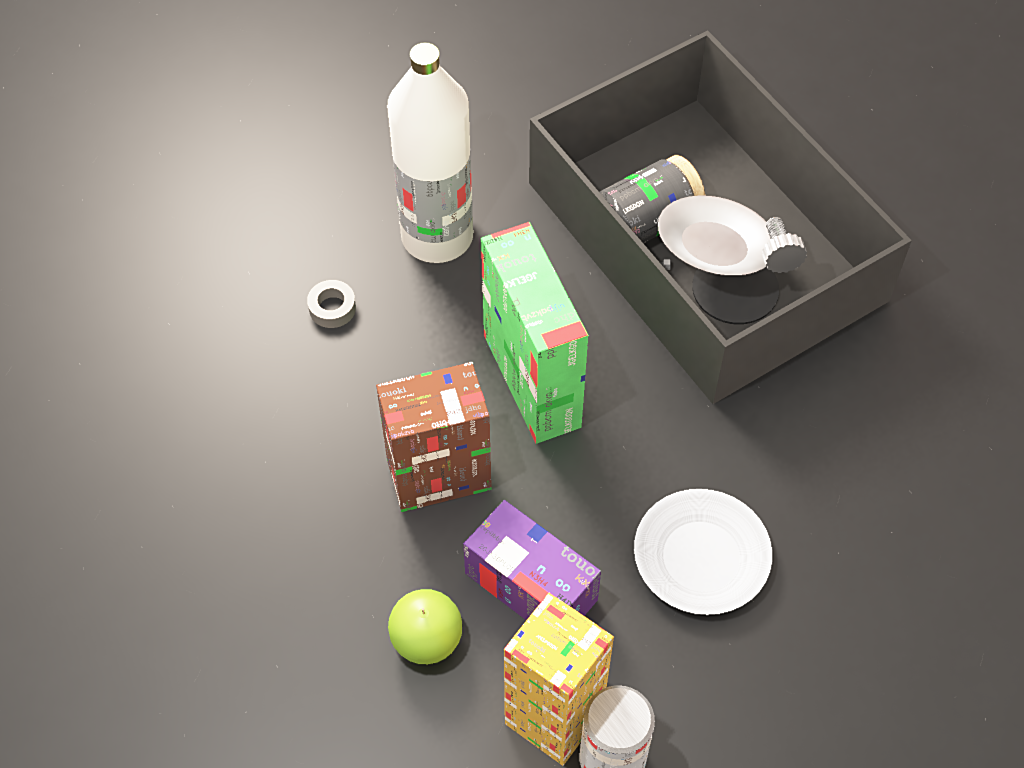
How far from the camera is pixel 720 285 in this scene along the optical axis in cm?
183.7

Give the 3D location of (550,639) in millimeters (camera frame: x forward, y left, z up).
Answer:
(1397, -35, -230)

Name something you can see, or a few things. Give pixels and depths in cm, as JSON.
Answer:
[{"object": "box", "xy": [436, 436], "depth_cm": 157.0}, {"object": "coaster", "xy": [736, 295], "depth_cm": 182.9}]

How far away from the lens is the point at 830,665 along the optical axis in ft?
5.24

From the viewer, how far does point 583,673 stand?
4.529ft

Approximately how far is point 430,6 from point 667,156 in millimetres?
401

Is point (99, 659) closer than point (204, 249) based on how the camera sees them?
Yes

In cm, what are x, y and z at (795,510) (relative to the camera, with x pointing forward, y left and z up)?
(169.0, -30.9, -13.8)

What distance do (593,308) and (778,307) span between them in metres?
0.22

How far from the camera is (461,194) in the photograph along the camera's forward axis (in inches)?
69.89

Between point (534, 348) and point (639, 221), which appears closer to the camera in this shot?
point (534, 348)

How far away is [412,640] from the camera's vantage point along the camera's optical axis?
154.8 centimetres

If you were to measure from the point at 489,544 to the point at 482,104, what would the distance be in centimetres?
66.3

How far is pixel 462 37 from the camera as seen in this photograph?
2.05m

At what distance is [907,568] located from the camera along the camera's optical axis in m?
1.65

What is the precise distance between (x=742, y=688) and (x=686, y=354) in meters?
0.39

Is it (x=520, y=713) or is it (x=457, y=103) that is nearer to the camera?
(x=520, y=713)

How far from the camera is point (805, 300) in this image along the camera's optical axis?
1.69 metres
